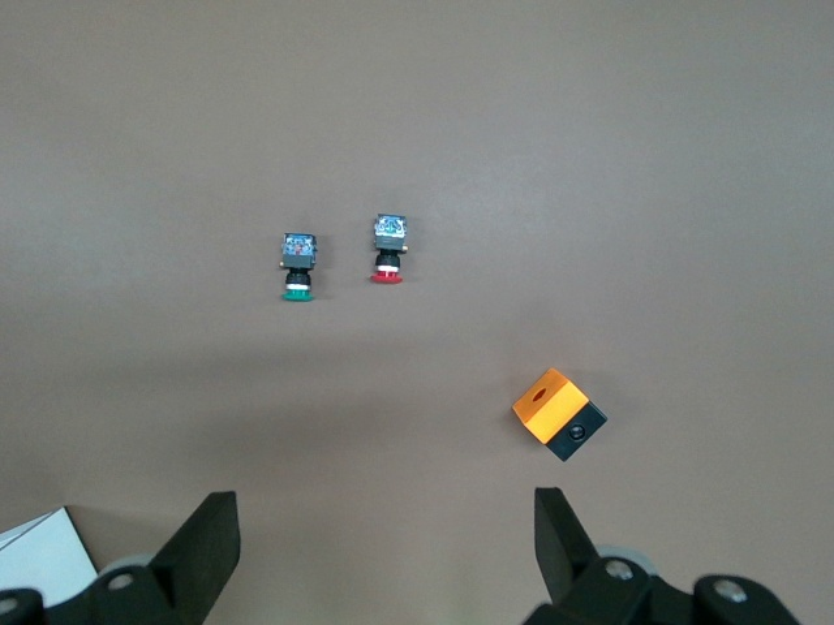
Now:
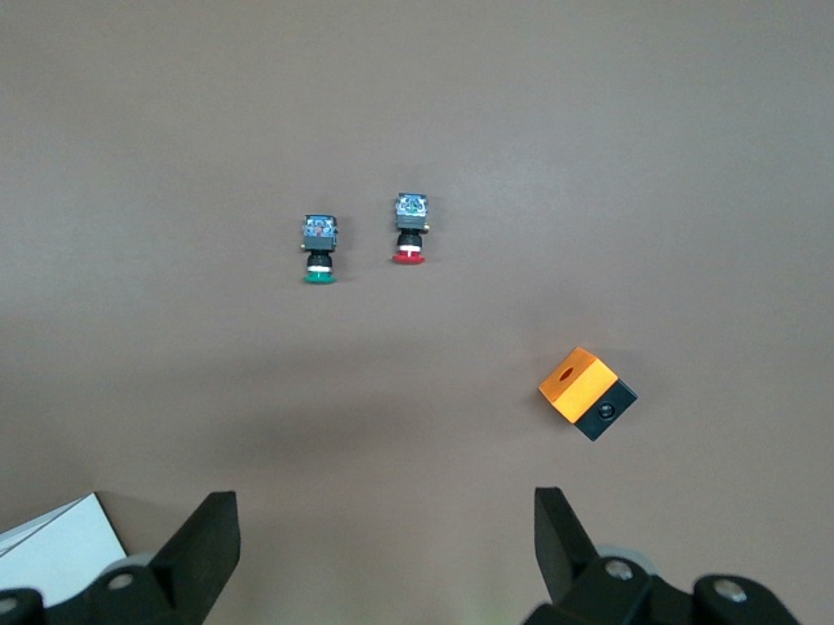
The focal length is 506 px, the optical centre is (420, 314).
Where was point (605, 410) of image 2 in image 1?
[576, 432]
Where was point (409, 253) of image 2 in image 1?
[387, 273]
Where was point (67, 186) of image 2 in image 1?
[43, 198]
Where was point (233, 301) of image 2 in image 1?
[211, 316]
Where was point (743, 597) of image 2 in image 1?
on the gripper
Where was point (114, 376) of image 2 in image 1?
[87, 390]
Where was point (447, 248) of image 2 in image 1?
[425, 268]
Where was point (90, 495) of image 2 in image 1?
[60, 510]
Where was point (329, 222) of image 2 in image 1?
[308, 240]
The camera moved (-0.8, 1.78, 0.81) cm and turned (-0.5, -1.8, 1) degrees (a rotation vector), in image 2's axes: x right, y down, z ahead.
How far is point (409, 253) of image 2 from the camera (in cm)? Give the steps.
Match in image 1: (387, 273)
Lens distortion: small
Corrected for the turn = (387, 273) rotated by (0.5, 1.8, -1) degrees = (402, 269)
Parallax in y = 269 - 253 = 16 px
Pixels from centre = 269 - 314 = -45 px
Depth = (focal length · move down - pixels from centre · move ahead) / parallax = (506 · 1.78 - (-45) · 0.81) / 16 = (900.68 - (-36.45)) / 16 = 937.13 / 16 = 58.6 cm
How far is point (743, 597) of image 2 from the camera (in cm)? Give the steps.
Match in image 1: it moves with the camera, so can't triangulate
Estimated depth ≈ 9.3 cm
